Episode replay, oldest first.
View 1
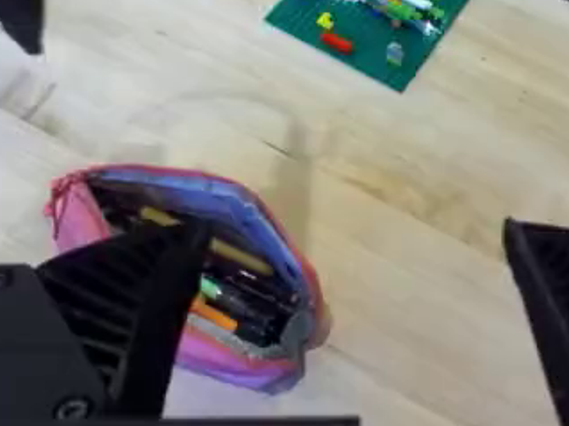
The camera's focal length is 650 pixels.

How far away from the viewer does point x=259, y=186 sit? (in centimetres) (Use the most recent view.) 57.6 centimeters
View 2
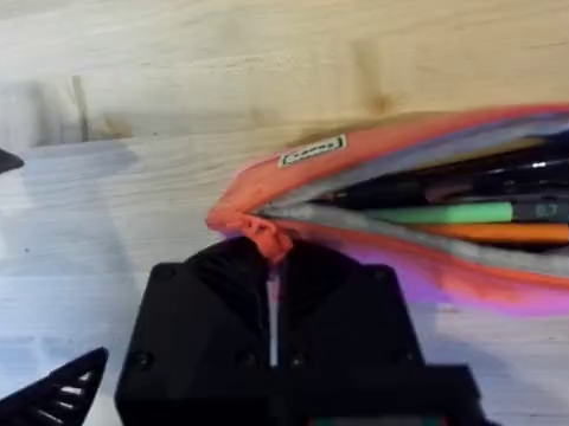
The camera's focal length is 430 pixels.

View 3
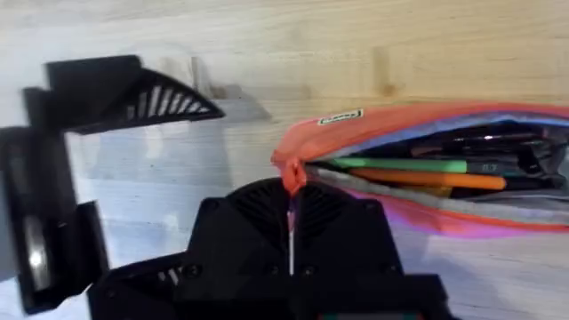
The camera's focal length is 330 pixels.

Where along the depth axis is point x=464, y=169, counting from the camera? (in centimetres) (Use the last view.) 24.5 centimeters
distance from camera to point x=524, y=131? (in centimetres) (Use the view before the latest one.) 21.2 centimeters
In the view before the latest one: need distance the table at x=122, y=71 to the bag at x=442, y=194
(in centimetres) 21.6 centimeters
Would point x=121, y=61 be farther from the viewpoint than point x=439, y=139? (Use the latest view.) no
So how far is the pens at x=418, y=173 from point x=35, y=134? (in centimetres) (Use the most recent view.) 24.5 centimeters
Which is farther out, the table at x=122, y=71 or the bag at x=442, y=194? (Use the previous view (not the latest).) the table
